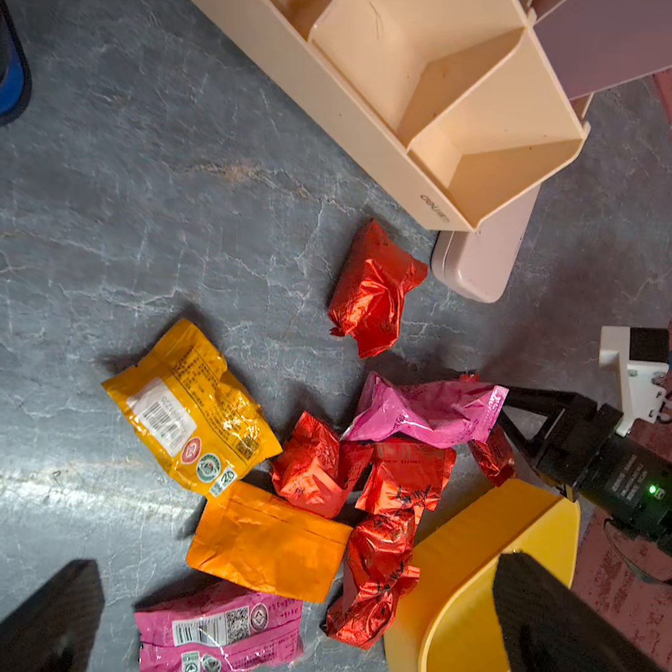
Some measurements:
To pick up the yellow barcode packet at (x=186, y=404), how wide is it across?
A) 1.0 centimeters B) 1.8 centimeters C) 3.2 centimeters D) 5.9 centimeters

D

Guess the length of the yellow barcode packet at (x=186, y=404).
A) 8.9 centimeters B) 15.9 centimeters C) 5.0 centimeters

A

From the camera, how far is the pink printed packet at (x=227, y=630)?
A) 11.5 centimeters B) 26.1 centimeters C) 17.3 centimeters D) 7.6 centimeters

B

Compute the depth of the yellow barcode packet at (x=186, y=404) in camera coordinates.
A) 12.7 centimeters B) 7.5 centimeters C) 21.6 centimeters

C

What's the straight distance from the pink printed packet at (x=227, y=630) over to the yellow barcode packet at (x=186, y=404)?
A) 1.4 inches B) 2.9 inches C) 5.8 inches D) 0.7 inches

C

